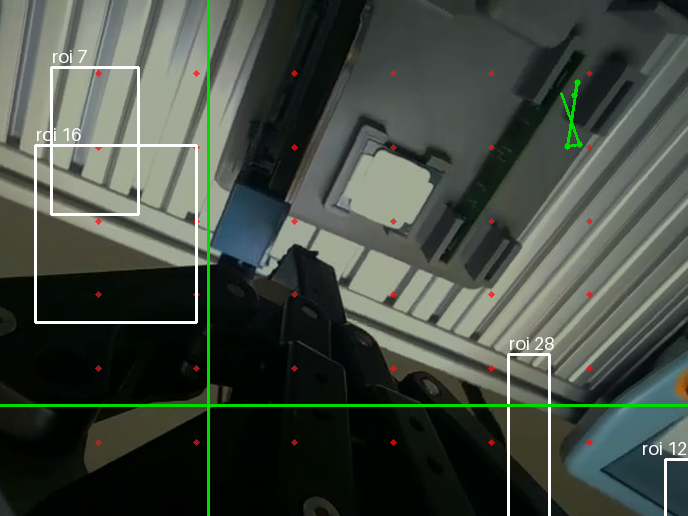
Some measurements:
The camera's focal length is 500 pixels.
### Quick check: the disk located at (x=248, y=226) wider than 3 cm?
No

